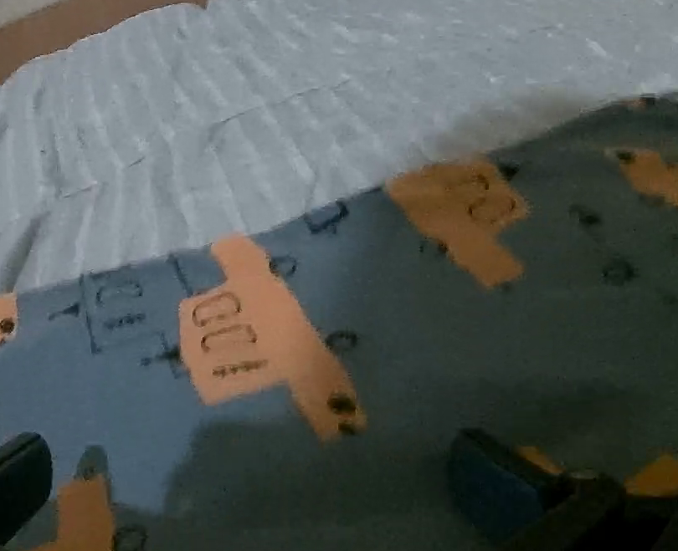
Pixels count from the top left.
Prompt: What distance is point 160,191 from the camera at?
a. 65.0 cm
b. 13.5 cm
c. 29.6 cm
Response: c.

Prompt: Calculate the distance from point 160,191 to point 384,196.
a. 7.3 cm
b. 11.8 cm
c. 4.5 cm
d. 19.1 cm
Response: b.

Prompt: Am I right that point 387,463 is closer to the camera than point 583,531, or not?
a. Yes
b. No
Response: b.

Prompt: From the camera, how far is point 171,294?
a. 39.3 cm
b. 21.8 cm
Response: b.

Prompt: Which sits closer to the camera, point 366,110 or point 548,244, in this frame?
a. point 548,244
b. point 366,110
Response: a.

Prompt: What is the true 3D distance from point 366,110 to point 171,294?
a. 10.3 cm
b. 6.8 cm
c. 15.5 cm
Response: c.

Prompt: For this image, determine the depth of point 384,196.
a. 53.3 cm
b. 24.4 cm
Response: b.

